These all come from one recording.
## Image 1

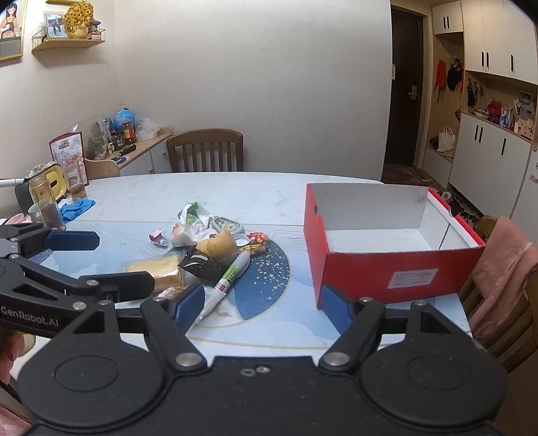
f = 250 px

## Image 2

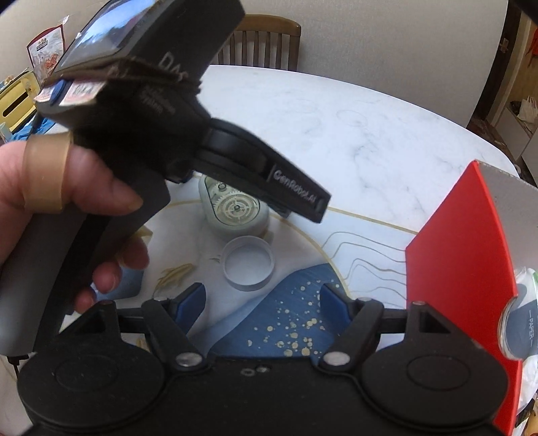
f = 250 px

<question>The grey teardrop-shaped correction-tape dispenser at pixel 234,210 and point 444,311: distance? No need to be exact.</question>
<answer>172 millimetres.</answer>
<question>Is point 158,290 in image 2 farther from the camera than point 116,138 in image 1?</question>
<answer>No.</answer>
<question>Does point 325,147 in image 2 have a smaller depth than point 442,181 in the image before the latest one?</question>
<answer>Yes.</answer>
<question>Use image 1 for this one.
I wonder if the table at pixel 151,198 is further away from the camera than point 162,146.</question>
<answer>No.</answer>
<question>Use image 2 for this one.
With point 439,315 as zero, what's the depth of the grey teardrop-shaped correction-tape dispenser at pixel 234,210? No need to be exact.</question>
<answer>132 millimetres.</answer>
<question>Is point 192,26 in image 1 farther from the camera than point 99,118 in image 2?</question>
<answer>Yes.</answer>
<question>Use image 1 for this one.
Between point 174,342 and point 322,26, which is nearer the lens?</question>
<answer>Point 174,342.</answer>
